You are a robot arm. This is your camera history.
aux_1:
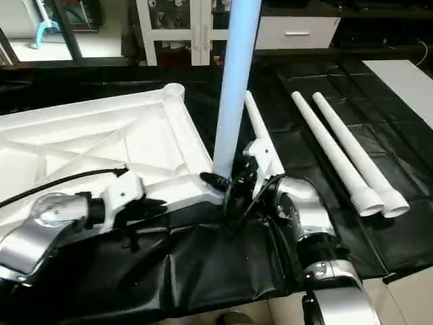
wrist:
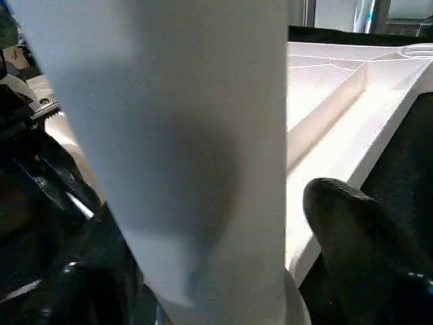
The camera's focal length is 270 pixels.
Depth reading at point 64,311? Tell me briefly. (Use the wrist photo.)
I'd say 52 millimetres.
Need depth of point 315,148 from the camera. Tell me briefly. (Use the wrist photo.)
Roughly 225 millimetres.
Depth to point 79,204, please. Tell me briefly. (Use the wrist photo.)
180 millimetres, roughly.
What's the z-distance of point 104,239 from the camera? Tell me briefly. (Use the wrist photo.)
66 millimetres from the camera.
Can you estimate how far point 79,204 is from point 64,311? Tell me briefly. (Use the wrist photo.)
Roughly 142 millimetres in a straight line.
